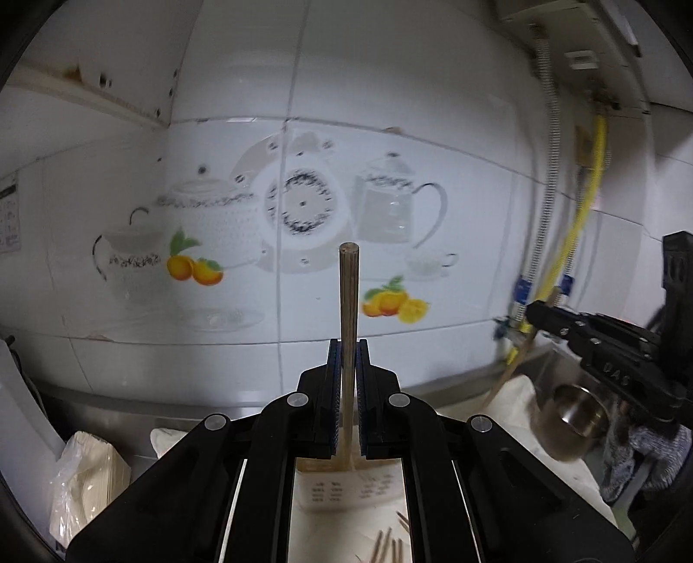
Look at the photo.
The estimated depth of the surface at (x=372, y=331) from the camera is 34.3cm.
The estimated depth of the surface at (x=323, y=60) from the camera is 20.7cm.
The estimated depth of the surface at (x=350, y=208) from the camera is 27.6cm.
The estimated depth of the surface at (x=458, y=402) from the camera is 43.1cm.
The estimated depth of the surface at (x=308, y=251) from the camera is 27.9cm.
The estimated depth of the surface at (x=264, y=305) from the camera is 28.6cm.
As the crow flies, the surface at (x=308, y=251) to the surface at (x=458, y=402) is 38.7cm.
